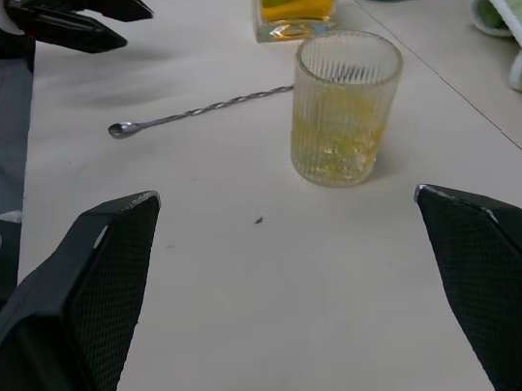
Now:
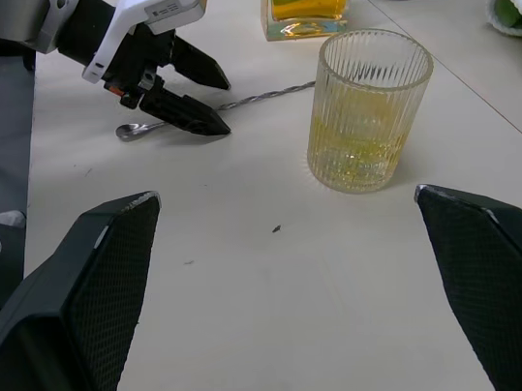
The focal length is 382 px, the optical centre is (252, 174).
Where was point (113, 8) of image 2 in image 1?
moved
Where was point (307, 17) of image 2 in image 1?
[296, 19]
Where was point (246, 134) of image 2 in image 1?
[233, 131]
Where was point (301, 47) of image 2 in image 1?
[291, 48]
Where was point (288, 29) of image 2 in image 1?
[277, 31]
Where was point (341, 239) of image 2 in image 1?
[320, 230]
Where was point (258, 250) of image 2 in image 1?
[240, 240]
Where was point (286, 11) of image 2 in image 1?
[275, 13]
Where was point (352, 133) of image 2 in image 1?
[328, 129]
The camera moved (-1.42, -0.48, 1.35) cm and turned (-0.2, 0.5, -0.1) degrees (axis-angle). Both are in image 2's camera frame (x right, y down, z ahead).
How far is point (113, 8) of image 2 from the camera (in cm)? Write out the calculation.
Same point in image 1: it moved, so can't triangulate
Depth ≈ 26.2 cm
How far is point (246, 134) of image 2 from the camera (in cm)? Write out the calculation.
Same point in image 1: (233, 131)
Lens distortion: small
With the camera's turn undone = (233, 131) rotated by (0.2, -0.5, 0.1) degrees = (230, 130)
Disparity in x = 230 - 246 = -16 px
Pixels from centre = 230 - 252 = -22 px
Depth = (focal length · move right - pixels from centre · move ahead) / disparity = (382 · (-1.42) - (-22) · 1.35) / (-16) = (-542.44 - (-29.7)) / (-16) = -512.74 / (-16) = 32.0 cm
